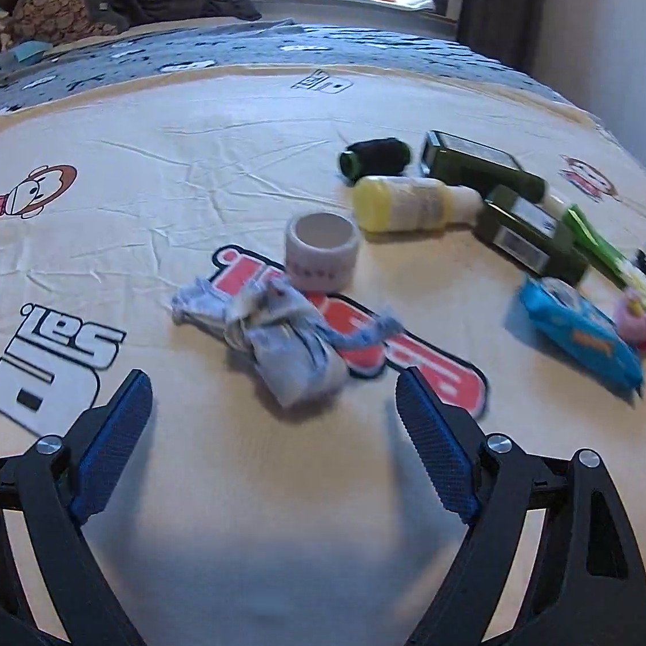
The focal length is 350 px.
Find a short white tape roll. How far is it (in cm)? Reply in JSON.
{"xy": [323, 252], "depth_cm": 14.5}
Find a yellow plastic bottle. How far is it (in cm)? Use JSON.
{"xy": [407, 202], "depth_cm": 17.4}
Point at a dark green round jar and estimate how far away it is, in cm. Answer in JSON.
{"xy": [375, 156], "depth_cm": 21.7}
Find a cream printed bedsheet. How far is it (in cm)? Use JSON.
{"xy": [160, 185], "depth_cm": 23.6}
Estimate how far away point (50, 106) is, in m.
0.40
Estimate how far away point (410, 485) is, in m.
0.10
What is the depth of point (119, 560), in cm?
8.1
